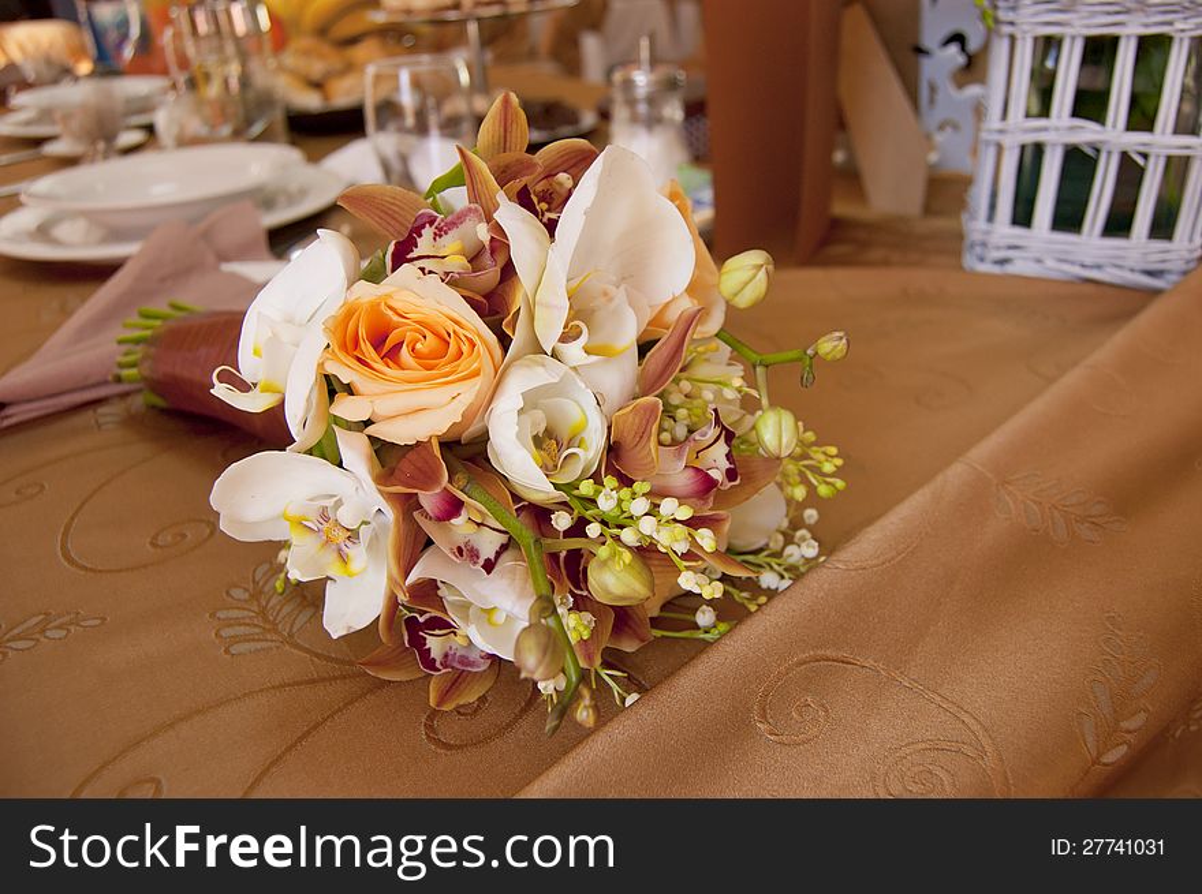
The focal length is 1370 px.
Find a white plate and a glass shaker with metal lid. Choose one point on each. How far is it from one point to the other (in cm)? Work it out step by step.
White plate: pixel (160, 184), depth ≈ 109.0 cm
Glass shaker with metal lid: pixel (650, 112), depth ≈ 111.6 cm
Offset across the image ≈ 39.5 cm
Depth offset = 111.6 − 109.0 = 2.6 cm
Distance = √(offset across the image² + depth offset²) = √(39.5² + 2.6²) = 39.6 cm
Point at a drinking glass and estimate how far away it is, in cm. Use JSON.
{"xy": [418, 116], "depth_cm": 104.3}
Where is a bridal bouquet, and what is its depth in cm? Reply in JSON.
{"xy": [523, 427], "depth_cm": 59.3}
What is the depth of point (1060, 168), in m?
0.84
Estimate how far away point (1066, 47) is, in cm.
80.8
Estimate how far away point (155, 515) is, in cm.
71.1
